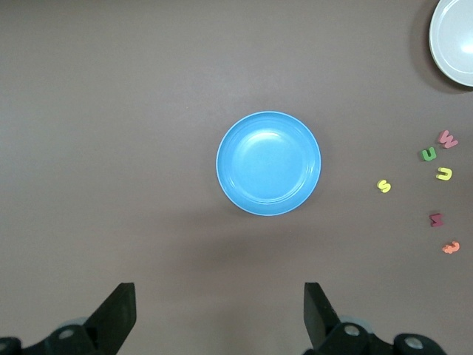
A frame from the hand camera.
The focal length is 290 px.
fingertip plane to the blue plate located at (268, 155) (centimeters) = 40.1
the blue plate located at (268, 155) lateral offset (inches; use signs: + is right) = 2.7
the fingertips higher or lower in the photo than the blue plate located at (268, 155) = lower
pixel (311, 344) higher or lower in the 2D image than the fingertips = lower
